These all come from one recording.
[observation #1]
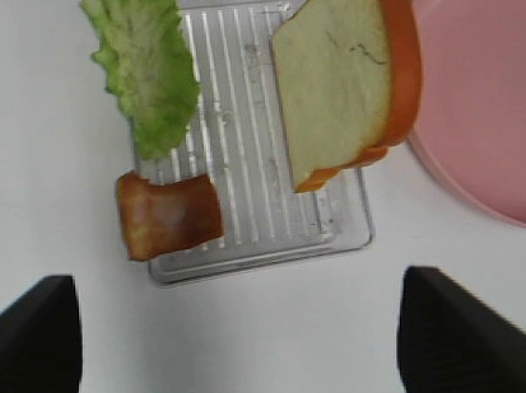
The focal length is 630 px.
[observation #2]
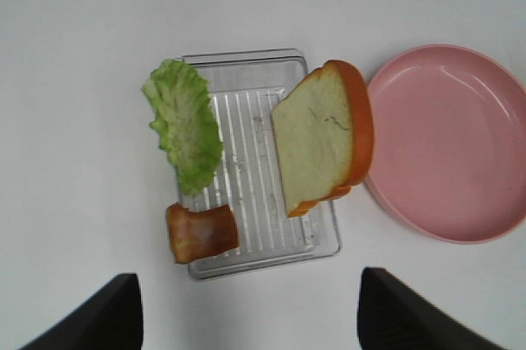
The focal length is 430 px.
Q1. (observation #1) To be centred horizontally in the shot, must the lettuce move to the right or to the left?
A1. Right.

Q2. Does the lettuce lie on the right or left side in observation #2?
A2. Left.

